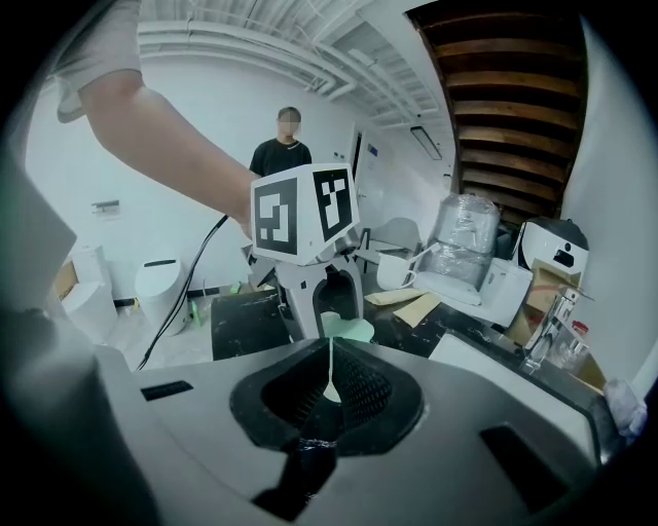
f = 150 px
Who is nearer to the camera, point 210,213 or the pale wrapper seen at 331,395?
The pale wrapper seen at 331,395.
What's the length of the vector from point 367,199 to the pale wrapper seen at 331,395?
About 271 cm.
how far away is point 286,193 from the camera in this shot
About 10 cm.
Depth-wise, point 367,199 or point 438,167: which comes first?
Point 367,199.
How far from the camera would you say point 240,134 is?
About 121 cm.
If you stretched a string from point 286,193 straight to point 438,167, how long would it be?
About 501 cm.
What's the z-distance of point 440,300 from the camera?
About 37 cm.
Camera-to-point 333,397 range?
About 14 cm.
